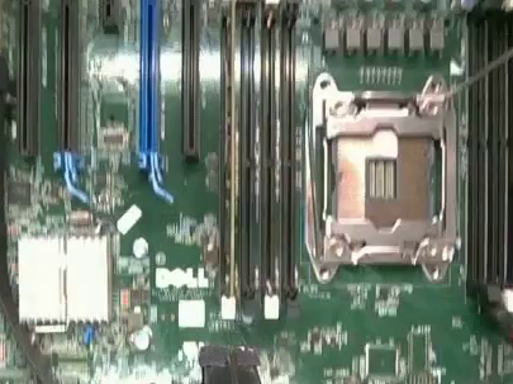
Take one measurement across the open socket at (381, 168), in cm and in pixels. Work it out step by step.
Physical size ≈ 8.5 cm
Opposite edges: (381, 91), (381, 262)
Size in pixels = 262 - 91 = 171 px
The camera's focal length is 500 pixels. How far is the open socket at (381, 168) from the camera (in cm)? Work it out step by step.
Distance = focal length * physical size / size in pixels = 500 * 8.5 / 171 = 24.9 cm
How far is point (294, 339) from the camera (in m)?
0.252
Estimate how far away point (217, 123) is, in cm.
25.2
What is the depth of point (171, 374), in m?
0.252
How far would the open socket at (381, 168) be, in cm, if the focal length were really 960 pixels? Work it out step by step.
Distance = focal length * physical size / size in pixels = 960 * 8.5 / 171 = 47.7 cm
